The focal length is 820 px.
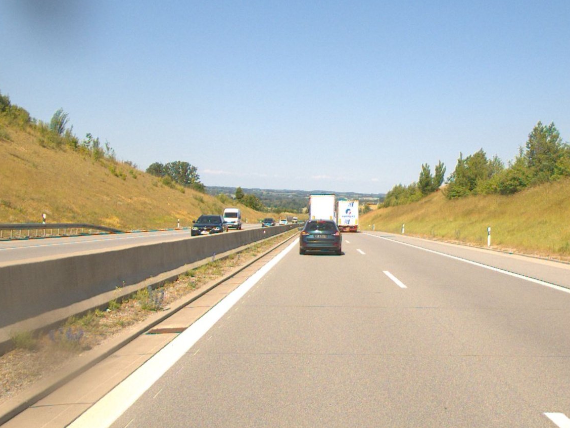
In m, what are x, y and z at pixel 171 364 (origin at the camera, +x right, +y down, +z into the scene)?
(-1.19, 1.50, 8.68)

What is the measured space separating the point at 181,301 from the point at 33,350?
5.92 m

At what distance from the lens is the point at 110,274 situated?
13.5 metres

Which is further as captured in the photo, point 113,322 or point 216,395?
point 113,322

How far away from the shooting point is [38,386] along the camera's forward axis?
748 cm

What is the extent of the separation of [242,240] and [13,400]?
1125 inches

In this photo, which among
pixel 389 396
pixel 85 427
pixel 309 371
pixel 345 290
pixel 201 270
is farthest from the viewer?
pixel 201 270

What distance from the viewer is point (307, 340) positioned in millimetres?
10273

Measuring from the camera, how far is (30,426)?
626cm

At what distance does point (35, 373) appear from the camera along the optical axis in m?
8.03

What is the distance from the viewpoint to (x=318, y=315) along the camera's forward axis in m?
12.9

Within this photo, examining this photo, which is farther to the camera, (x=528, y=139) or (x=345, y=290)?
(x=528, y=139)

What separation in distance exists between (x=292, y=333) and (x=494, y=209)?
201ft

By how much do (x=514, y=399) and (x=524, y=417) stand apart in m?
0.55

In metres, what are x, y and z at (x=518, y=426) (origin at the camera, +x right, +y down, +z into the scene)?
(1.74, 1.51, 5.97)

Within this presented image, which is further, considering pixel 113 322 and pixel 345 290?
pixel 345 290

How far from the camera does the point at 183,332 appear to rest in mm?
11110

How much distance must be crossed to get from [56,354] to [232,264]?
52.9 ft

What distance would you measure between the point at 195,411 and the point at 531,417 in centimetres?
265

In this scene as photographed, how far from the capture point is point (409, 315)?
12.9 meters

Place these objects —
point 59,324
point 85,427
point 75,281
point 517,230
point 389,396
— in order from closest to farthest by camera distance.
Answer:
point 85,427, point 389,396, point 59,324, point 75,281, point 517,230

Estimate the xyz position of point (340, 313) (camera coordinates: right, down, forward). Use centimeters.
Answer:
(89, 154, 1314)

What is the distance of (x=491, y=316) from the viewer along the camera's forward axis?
1292 centimetres
